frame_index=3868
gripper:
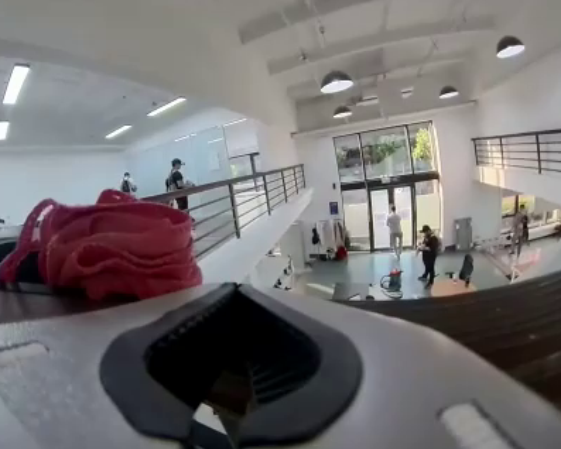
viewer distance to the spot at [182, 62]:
1.7 m
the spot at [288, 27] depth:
2.7 m
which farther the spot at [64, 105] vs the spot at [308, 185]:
The spot at [308, 185]
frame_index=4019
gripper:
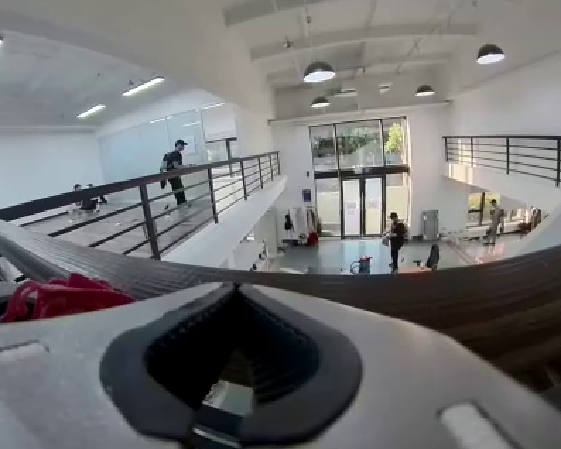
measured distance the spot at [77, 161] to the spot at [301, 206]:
7.7 m
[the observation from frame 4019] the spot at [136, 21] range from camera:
1.0 m
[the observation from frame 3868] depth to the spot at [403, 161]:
6.8 m
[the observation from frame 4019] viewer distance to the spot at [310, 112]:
6.5 m
